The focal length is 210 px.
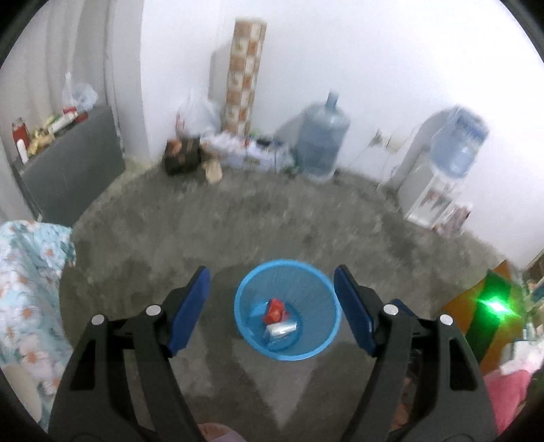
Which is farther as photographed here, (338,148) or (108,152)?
(338,148)

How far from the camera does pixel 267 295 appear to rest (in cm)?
61.4

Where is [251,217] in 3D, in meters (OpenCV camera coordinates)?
(-0.093, 0.004, 0.892)

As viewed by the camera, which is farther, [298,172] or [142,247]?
[298,172]

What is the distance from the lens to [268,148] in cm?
111.0

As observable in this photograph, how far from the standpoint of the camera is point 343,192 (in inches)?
44.37

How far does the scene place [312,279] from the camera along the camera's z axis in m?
0.529

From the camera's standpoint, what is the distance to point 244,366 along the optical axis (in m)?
0.503

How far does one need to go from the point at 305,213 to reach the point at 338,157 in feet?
1.775

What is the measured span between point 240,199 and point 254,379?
0.747 m

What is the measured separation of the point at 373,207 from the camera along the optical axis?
1100 mm

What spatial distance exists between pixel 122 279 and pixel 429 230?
5.359 feet

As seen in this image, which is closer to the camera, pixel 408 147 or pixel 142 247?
pixel 142 247

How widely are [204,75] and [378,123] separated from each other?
3.643 ft

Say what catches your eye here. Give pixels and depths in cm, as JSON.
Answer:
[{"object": "flat silvery-white packet", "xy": [282, 329], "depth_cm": 50.1}, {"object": "crumpled red wrapper", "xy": [274, 309], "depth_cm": 57.3}, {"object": "grey concrete floor", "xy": [272, 221], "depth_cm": 89.8}]

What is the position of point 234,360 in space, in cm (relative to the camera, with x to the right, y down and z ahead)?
(-11.5, 42.9, 51.0)

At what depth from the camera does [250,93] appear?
1019mm

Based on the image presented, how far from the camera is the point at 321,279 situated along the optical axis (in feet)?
1.671
